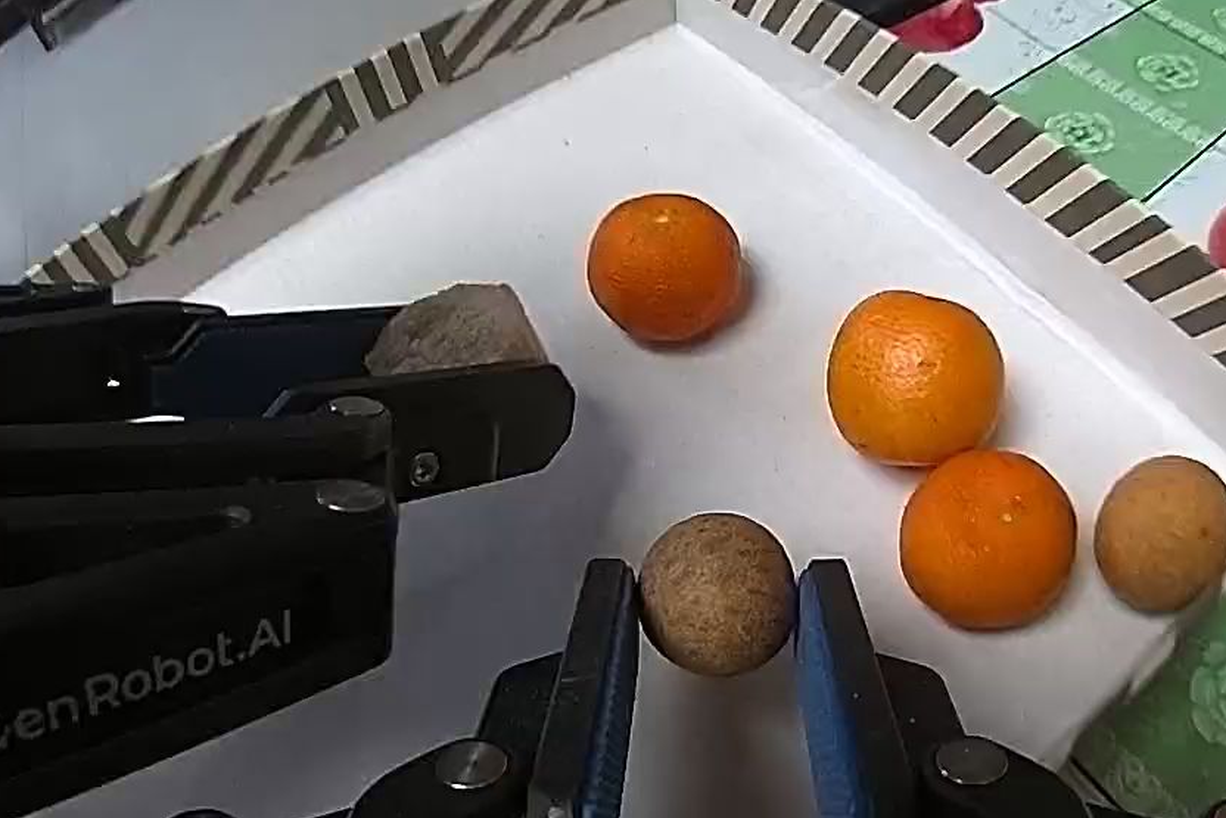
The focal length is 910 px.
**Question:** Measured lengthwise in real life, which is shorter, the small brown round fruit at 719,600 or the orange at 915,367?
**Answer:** The small brown round fruit.

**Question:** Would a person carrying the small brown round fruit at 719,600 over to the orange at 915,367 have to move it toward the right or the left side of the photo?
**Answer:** Right.

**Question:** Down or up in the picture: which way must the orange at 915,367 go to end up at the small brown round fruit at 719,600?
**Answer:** Down.

